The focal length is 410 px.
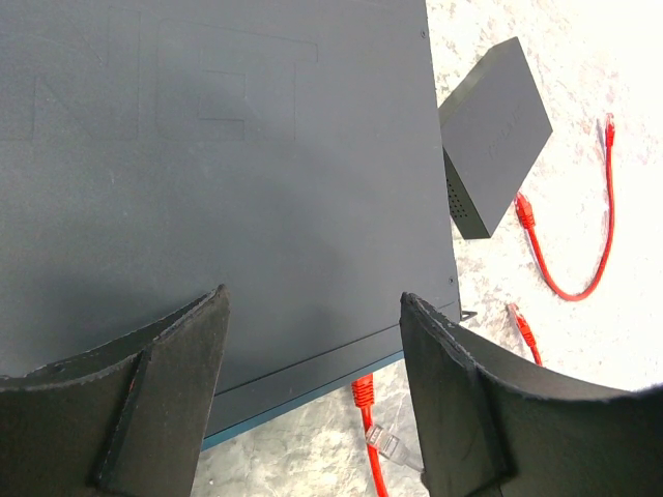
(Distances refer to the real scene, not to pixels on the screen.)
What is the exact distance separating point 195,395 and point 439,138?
0.210 m

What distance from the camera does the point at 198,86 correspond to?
16.4 cm

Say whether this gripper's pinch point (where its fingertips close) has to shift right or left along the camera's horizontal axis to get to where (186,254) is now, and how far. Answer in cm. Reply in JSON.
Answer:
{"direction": "left", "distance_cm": 5.0}

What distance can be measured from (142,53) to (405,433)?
0.284m

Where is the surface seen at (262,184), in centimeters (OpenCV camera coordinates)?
(-3.0, -2.9, 18.0)

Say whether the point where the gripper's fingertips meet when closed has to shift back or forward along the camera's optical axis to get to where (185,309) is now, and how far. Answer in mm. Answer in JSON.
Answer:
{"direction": "back", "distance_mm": 27}

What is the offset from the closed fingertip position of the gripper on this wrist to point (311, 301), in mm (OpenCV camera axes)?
(-3, 7, 45)

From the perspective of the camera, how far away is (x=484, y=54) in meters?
0.366

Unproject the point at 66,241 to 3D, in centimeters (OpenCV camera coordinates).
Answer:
(-8.9, -0.3, 13.6)

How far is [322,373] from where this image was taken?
0.648 ft

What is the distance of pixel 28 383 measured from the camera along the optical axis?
0.063 metres

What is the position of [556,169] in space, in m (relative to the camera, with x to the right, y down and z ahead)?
(0.256, -0.092, 0.453)

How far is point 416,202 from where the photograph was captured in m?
0.242

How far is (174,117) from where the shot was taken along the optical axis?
0.158 metres

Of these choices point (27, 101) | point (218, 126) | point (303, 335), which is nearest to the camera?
point (27, 101)

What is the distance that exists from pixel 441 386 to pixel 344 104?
0.158m

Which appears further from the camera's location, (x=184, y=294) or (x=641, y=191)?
(x=641, y=191)

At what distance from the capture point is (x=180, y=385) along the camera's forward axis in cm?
10.3

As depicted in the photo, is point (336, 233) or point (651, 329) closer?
point (336, 233)

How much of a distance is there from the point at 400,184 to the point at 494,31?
0.250 meters

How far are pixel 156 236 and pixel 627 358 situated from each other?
2.239 ft

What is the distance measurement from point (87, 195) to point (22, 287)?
0.118 ft

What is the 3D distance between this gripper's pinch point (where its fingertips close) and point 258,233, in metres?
0.046

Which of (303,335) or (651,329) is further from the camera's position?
(651,329)

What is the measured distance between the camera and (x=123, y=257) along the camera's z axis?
0.146 meters

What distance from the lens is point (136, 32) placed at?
0.150m

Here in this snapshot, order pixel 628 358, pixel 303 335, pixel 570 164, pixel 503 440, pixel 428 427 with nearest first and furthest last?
pixel 503 440 → pixel 428 427 → pixel 303 335 → pixel 570 164 → pixel 628 358
